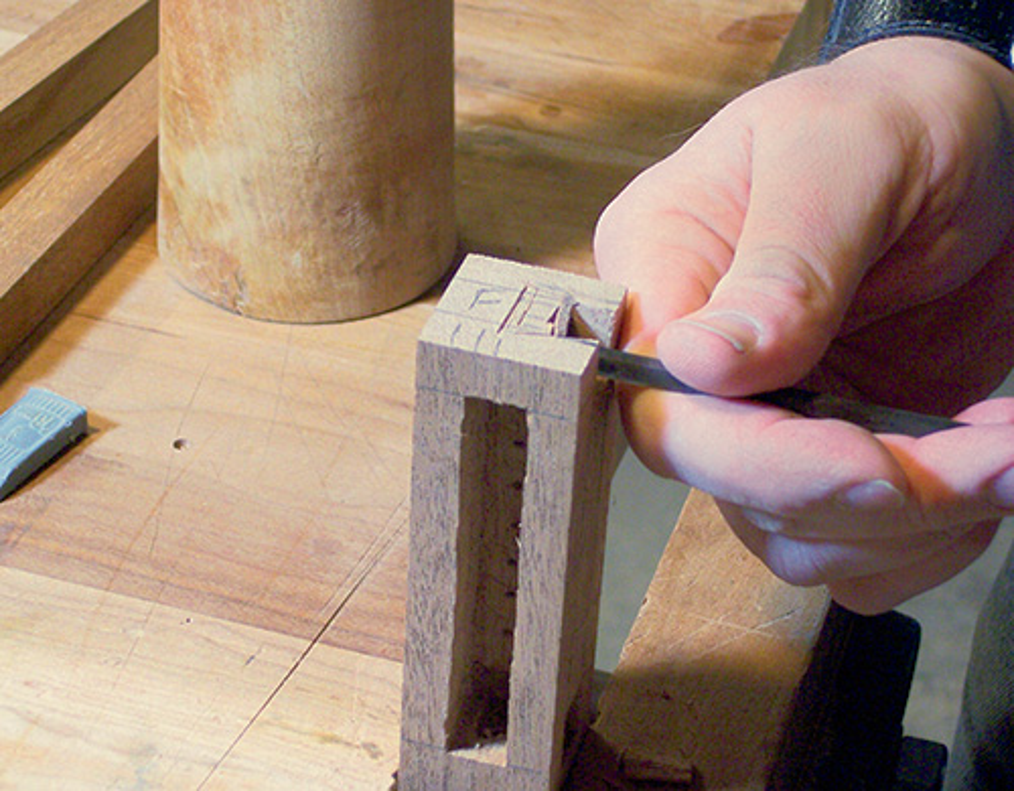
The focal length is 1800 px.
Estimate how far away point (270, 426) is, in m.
0.496
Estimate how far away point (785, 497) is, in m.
0.341
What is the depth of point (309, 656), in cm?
42.8
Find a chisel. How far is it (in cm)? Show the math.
Pixel: (777, 396)
Endpoints: (599, 364), (960, 424)
Size in pixels = √((960 - 599)² + (424 - 364)²) = 366 px
Real size ≈ 7.2 cm
Depth = focal length · real size / size in pixels = 1800 · 7.2 / 366 = 35.4 cm
